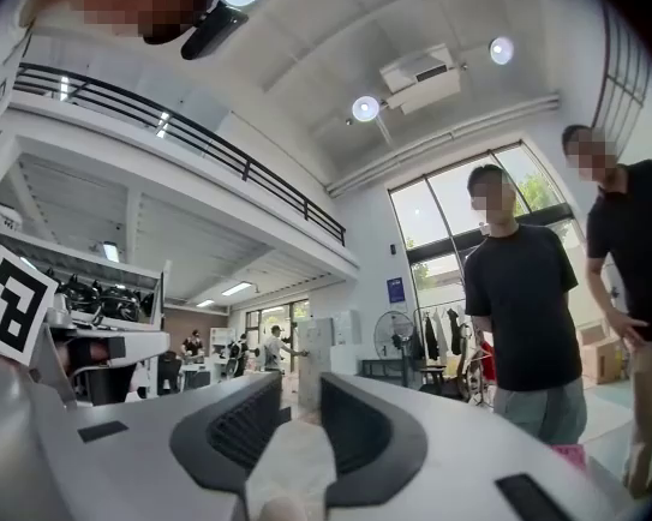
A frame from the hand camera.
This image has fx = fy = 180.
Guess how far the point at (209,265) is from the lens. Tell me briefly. Maybe 3.22 m.
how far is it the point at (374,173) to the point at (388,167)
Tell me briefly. About 0.35 m.
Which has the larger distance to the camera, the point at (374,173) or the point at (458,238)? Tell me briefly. The more distant is the point at (374,173).
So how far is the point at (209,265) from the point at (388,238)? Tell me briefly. Close to 3.72 m.
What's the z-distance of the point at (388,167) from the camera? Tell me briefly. 3.96 m from the camera.
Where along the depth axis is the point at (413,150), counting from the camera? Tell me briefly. It's 3.62 m away.
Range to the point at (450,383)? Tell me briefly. 1.59 m, roughly.
